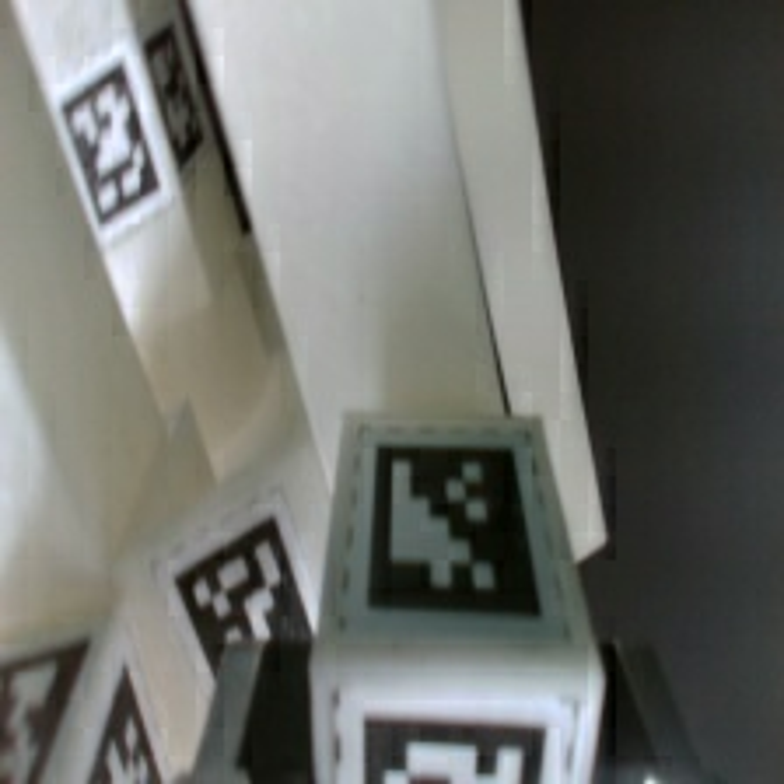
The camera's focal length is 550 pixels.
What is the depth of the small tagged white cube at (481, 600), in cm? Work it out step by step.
Physical span ≈ 3.0 cm
Edge pixels: (323, 600), (582, 600)
Span in pixels = 582 - 323 = 259 px
Distance = focal length · physical span / span in pixels = 550 · 3.0 / 259 = 6.4 cm
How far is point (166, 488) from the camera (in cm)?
11.3
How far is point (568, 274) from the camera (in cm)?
18.8
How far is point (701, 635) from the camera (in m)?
0.23
